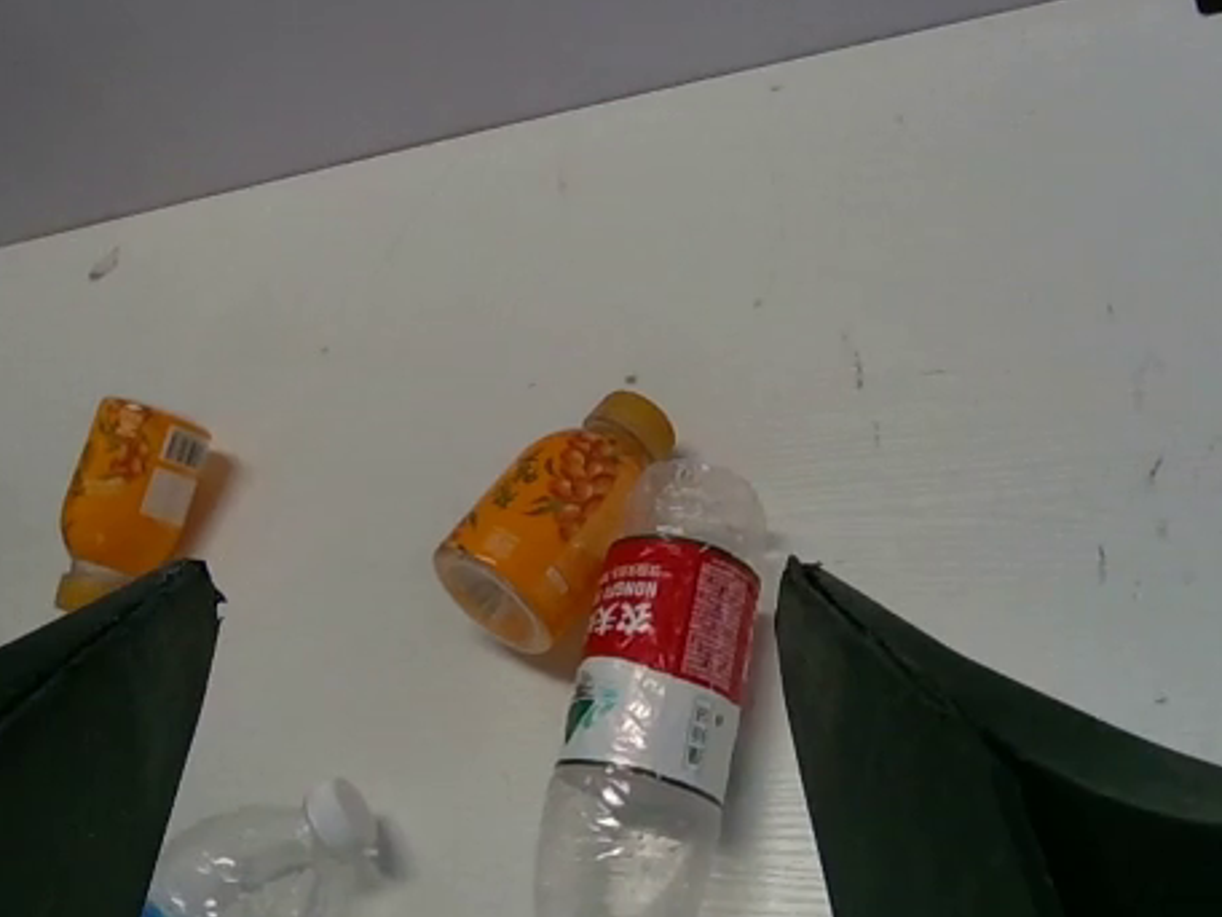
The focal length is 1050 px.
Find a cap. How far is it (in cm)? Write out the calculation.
Location: (625, 411)
Edges: (602, 400), (673, 442)
Apparent span = sqrt((673 - 602)^2 + (442 - 400)^2) = 82 px
Real span ≈ 3.8 cm
Depth = focal length * real span / apparent span = 1050 * 3.8 / 82 = 48.7 cm
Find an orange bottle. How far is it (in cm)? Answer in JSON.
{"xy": [523, 559], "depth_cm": 41.6}
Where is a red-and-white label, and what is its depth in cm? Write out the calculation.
Location: (660, 682)
Edges: (642, 769), (696, 542)
Apparent span = sqrt((696 - 642)^2 + (769 - 542)^2) = 233 px
Real span ≈ 8.7 cm
Depth = focal length * real span / apparent span = 1050 * 8.7 / 233 = 39.2 cm
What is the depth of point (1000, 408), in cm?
44.2
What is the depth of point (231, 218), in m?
0.761
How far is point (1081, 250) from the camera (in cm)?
46.6
